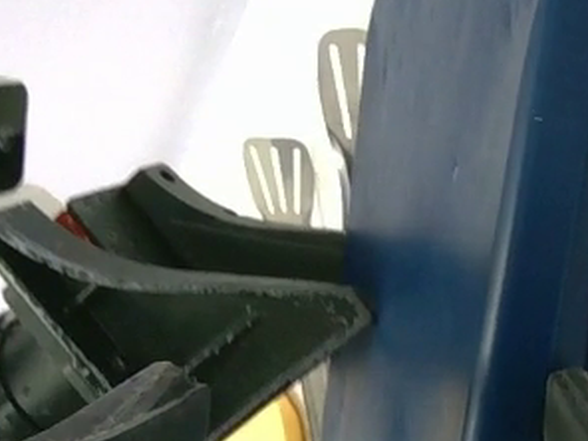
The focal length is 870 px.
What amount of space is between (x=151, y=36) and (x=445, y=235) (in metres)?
0.642

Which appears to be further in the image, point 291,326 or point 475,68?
point 291,326

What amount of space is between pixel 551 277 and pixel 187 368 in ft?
0.523

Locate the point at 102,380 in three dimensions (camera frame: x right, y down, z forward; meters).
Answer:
(-0.060, 0.051, 0.278)

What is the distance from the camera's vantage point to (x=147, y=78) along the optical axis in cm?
84.0

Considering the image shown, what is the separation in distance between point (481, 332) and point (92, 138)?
2.639ft

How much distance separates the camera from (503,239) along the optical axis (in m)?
0.148

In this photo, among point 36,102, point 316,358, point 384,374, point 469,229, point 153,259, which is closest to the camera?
point 469,229

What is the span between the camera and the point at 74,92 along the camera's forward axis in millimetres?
844

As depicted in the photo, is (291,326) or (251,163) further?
(251,163)

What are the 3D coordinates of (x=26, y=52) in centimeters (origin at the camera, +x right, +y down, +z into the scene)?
(-22.9, -14.4, 78.6)

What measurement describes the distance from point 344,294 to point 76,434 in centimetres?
16.0

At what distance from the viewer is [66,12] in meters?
0.748

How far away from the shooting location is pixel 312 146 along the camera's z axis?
536 mm

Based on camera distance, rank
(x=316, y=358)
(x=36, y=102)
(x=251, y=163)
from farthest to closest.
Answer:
(x=36, y=102), (x=251, y=163), (x=316, y=358)

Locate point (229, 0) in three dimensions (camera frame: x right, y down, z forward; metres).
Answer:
(-0.051, -0.182, 0.743)

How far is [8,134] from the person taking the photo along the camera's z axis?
1.062 feet

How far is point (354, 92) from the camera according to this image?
16.35 inches

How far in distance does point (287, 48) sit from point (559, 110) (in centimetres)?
46.6

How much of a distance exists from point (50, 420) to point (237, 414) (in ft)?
0.258

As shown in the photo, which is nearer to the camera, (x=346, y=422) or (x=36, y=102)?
(x=346, y=422)

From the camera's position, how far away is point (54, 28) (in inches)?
30.04

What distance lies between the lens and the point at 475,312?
15.7 centimetres
